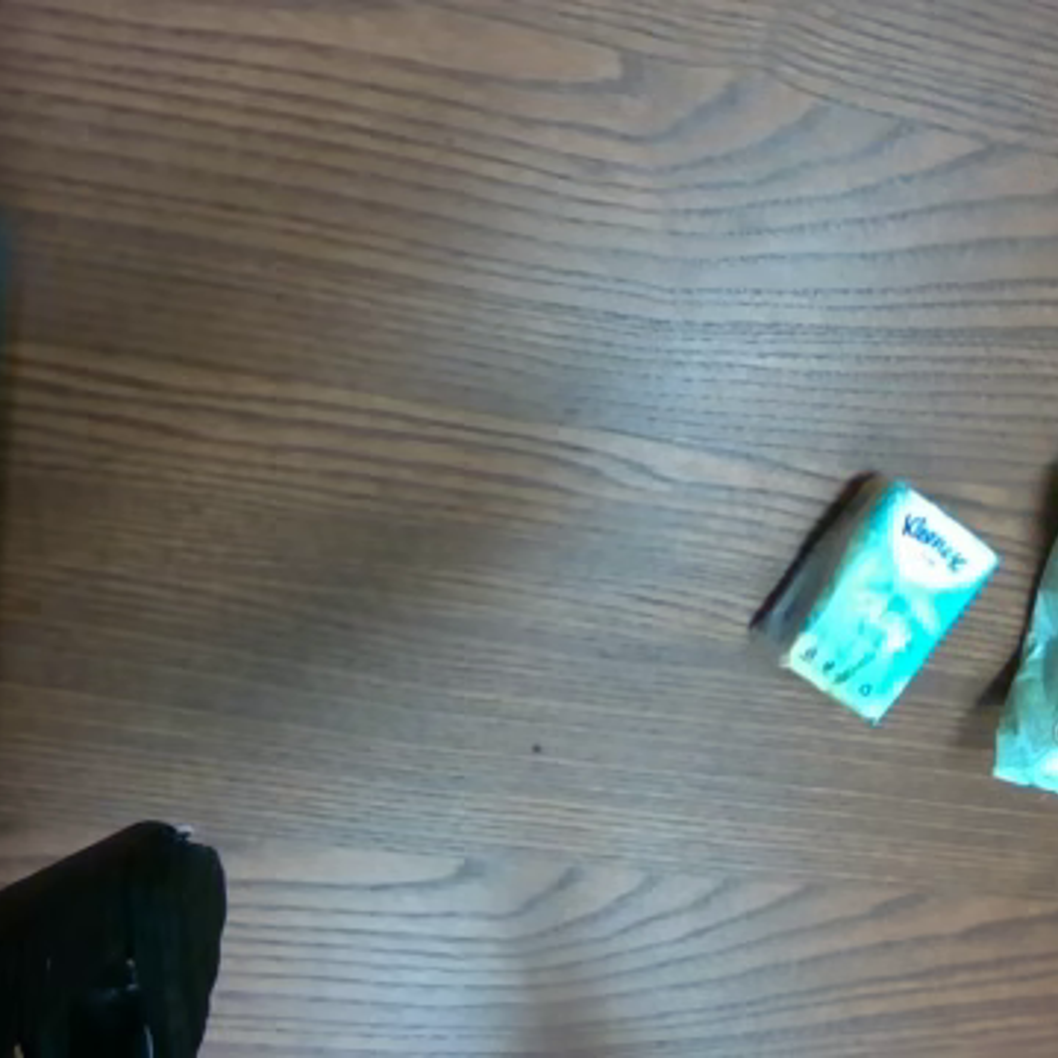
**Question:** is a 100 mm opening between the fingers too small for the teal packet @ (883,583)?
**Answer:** no

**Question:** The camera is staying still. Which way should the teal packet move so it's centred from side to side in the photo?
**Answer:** left

